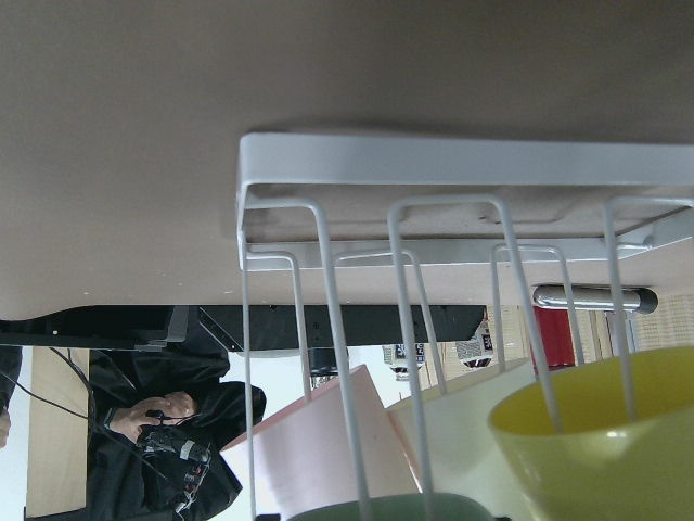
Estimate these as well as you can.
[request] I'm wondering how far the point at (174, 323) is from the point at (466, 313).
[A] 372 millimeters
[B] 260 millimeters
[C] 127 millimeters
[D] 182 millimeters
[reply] [A] 372 millimeters
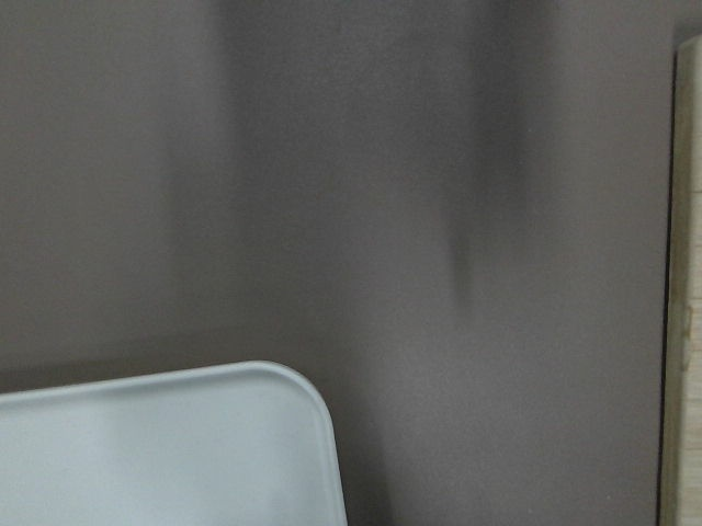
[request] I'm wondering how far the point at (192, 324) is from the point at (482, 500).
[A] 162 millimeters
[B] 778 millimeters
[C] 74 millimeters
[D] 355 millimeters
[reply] [A] 162 millimeters
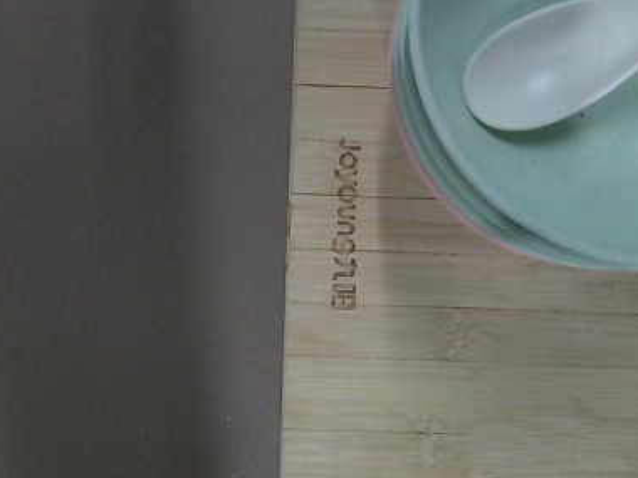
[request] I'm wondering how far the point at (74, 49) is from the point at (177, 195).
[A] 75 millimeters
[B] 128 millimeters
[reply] [A] 75 millimeters
